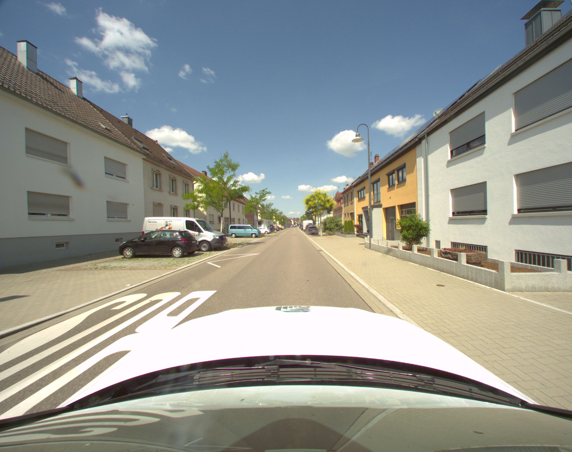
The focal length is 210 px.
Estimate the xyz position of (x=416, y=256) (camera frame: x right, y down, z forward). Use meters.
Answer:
(4.47, 1.11, 7.53)

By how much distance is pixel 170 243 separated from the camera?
1111 centimetres

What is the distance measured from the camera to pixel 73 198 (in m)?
11.8

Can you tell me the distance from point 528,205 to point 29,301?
1470 centimetres

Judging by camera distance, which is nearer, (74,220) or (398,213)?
(74,220)

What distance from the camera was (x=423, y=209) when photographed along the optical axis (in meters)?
13.3

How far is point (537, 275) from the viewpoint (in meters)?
4.36

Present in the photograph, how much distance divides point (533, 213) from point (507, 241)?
1424 millimetres

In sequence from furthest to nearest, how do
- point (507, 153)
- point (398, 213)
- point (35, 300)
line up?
point (398, 213) > point (507, 153) > point (35, 300)

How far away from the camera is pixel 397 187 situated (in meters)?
16.7

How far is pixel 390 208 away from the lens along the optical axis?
18906 mm

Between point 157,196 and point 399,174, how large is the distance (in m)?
20.5

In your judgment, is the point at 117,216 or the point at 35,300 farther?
the point at 117,216

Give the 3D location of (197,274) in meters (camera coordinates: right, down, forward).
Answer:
(-3.24, 1.72, 7.50)

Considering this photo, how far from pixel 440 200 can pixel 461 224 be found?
1.88 metres

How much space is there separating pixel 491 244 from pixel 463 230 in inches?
61.5

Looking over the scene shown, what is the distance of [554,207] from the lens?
653cm

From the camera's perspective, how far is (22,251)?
9.47 metres

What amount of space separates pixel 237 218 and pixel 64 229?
34.9m

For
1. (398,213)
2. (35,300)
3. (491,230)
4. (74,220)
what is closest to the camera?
(35,300)

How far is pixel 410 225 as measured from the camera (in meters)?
10.3

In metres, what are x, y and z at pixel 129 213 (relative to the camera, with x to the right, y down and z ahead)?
(-11.85, -0.85, 15.77)

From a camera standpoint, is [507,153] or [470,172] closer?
[507,153]
